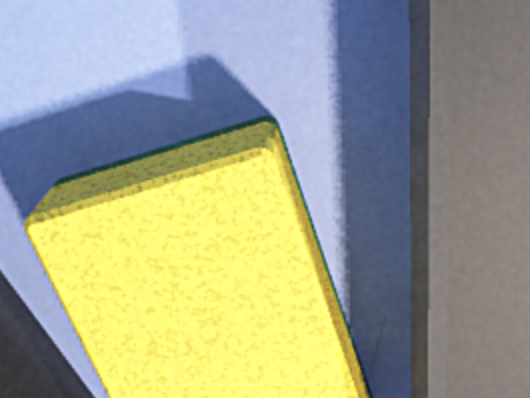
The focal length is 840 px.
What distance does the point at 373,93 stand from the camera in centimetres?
24.9

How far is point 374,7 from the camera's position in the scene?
0.787 feet

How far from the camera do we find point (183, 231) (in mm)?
234

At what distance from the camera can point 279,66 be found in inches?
9.77

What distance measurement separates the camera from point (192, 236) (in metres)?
0.234

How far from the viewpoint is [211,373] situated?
0.822 ft

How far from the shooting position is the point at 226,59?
0.248 m
